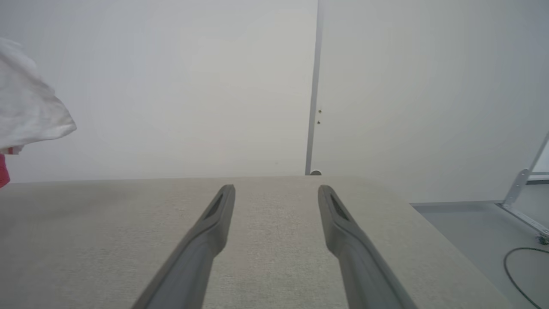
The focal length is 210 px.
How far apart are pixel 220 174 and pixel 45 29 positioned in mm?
586

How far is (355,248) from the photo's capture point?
70mm

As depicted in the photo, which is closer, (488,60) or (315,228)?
(315,228)

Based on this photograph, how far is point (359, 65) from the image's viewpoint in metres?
0.660

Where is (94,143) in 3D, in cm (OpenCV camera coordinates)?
(-53.6, -3.1, 61.9)

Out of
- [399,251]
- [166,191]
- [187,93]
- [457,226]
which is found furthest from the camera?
[457,226]

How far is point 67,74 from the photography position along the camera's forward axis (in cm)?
53.7

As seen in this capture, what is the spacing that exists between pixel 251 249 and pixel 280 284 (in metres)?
0.061

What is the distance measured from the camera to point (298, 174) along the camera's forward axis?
0.728 m

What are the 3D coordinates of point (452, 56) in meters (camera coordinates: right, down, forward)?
(0.575, -0.314, 0.659)

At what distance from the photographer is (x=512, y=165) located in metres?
0.829

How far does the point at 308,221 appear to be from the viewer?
1.151 feet

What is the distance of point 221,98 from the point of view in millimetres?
612

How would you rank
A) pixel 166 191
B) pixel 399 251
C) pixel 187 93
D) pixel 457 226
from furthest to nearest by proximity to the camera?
pixel 457 226
pixel 187 93
pixel 166 191
pixel 399 251

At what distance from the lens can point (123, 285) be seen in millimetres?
238

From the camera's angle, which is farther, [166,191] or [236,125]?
[236,125]

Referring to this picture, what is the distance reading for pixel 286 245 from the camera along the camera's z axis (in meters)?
0.302

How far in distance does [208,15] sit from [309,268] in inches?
23.38

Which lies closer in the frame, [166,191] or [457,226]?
[166,191]

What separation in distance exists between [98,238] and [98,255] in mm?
39

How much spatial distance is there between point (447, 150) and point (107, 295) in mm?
1031

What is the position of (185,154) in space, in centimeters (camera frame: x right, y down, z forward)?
(-27.6, 0.0, 66.3)

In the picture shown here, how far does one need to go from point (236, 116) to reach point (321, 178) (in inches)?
12.30
